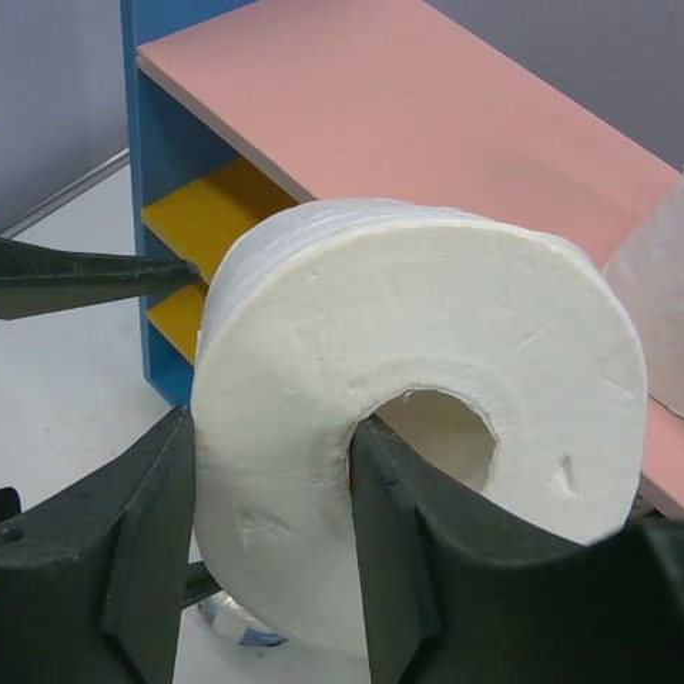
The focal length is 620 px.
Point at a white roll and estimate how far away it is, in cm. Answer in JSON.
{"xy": [384, 298], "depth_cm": 12.6}
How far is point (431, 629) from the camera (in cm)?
6.2
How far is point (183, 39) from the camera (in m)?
0.36
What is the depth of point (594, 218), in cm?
33.1
